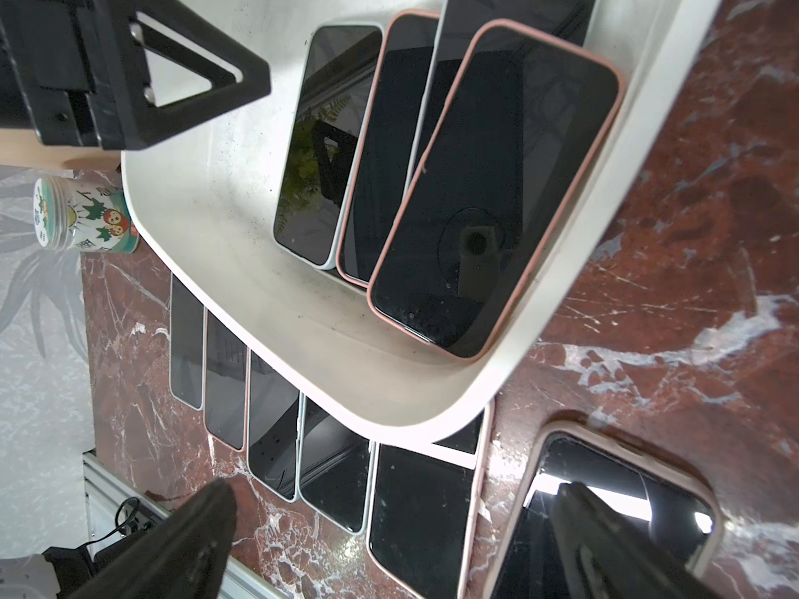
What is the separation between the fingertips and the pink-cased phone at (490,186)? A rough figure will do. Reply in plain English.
From the fingertips, the distance to the pink-cased phone at (490,186) comes to 14 cm.

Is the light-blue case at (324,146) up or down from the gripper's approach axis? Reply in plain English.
In the end effector's frame, pointing straight at the light-blue case at (324,146) requires the gripper to move up.

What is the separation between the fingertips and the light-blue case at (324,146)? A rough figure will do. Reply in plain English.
From the fingertips, the distance to the light-blue case at (324,146) comes to 22 cm.

